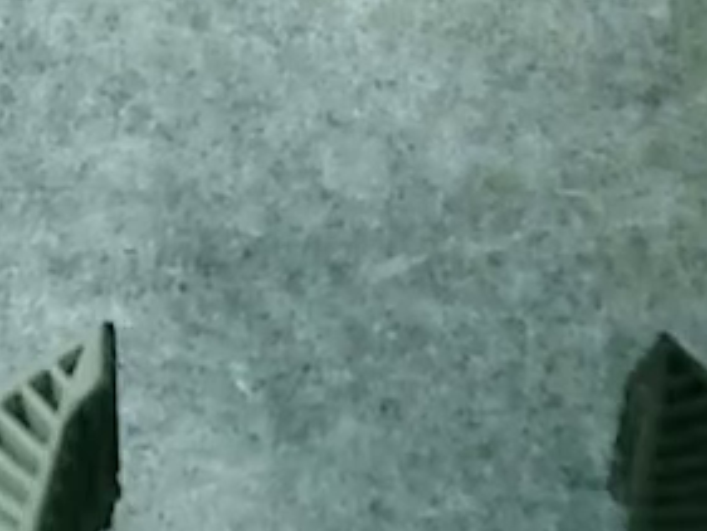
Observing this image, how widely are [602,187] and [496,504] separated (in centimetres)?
3.7

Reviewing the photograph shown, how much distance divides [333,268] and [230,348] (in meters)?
0.015

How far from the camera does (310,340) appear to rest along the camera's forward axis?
131 mm

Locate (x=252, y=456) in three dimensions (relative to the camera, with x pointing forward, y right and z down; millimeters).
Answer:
(130, -11, 21)

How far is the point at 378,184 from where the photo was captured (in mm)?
132

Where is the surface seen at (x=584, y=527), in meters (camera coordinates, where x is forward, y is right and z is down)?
(0.132, 0.025, 0.028)

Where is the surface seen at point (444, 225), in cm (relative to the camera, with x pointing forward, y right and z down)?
(13.2, 1.0, -0.5)

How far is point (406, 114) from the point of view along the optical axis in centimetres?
13.2

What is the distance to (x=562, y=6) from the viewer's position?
134 mm

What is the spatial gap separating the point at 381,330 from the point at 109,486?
35 mm

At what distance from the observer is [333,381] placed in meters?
0.131

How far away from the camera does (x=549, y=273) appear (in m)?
0.133

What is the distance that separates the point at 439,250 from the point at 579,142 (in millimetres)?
20

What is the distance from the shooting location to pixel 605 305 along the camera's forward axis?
133 millimetres

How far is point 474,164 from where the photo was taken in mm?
133

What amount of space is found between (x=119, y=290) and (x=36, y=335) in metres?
0.011

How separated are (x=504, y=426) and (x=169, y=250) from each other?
4.2 centimetres

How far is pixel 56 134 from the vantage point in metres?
0.130
